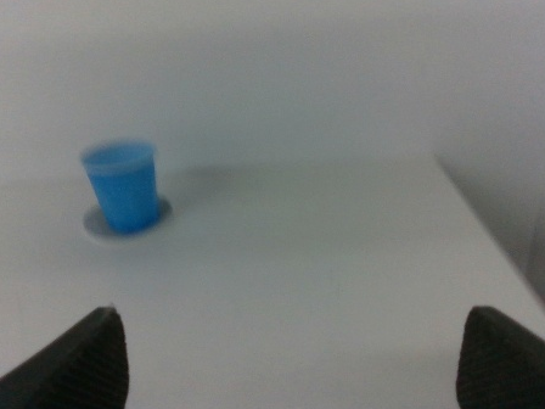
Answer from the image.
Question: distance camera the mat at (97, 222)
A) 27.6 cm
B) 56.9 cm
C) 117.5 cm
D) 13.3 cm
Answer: B)

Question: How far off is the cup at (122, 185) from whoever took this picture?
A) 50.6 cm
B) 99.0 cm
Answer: A)

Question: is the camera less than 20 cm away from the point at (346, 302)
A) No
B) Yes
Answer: A)

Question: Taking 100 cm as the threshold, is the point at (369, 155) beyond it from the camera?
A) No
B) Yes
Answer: A)

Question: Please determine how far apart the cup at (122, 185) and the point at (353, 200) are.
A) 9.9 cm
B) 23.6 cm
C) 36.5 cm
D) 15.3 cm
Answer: B)

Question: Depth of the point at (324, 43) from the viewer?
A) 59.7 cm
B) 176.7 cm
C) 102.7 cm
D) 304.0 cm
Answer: A)

